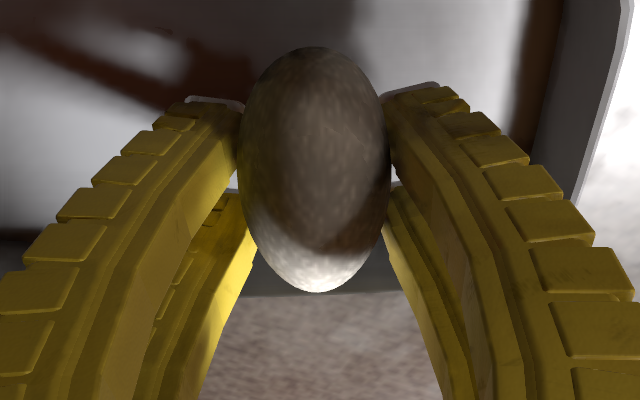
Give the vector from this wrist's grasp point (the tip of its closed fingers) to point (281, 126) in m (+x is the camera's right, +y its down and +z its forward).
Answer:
(-0.007, -0.007, -0.038)

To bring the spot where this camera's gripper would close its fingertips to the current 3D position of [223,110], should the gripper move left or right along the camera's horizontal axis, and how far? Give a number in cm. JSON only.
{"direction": "left", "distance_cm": 2.4}

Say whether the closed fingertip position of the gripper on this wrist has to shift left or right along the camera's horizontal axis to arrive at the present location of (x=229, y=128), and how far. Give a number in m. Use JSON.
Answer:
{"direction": "left", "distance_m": 0.021}

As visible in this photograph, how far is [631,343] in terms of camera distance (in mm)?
68

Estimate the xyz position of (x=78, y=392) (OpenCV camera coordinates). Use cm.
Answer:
(-3.3, 2.6, 7.0)

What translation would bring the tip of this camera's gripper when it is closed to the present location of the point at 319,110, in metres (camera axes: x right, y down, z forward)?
(0.001, -0.010, -0.040)

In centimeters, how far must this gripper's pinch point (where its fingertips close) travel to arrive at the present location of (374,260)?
6.9

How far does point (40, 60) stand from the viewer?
0.17 m

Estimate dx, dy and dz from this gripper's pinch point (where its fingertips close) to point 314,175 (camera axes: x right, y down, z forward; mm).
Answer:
(0, 4, -41)

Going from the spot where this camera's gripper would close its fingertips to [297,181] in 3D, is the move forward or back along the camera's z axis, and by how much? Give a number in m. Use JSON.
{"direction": "back", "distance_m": 0.040}

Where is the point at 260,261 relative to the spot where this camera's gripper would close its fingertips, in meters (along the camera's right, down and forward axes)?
(-0.023, 0.033, 0.061)

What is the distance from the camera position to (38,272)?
0.09 metres

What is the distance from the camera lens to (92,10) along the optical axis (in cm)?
16.2

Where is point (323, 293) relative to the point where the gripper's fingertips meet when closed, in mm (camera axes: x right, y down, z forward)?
(2, 44, 47)

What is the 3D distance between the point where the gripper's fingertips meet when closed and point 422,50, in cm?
5.8

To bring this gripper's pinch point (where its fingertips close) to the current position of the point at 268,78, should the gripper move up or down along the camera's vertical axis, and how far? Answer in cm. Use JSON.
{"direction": "up", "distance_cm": 1.9}

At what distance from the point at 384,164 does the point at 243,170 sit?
0.109 feet

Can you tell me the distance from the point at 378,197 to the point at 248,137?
33 millimetres

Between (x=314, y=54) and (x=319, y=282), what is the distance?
0.05 m

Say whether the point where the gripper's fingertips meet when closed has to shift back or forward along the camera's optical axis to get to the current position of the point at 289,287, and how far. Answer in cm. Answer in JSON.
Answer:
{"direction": "forward", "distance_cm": 5.0}
